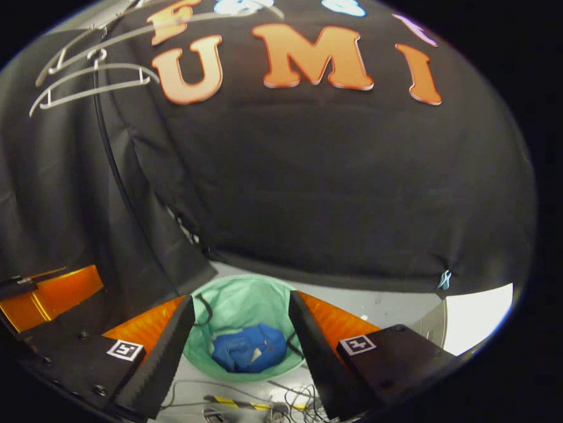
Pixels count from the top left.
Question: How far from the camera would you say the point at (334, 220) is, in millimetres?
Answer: 916 mm

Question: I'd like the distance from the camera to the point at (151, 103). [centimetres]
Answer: 71.6 cm

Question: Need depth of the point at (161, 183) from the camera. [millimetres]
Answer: 975 mm

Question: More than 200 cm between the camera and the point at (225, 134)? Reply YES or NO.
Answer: NO

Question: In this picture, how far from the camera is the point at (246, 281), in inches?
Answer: 25.1 in

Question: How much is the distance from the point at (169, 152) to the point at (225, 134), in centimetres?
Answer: 37.2 cm

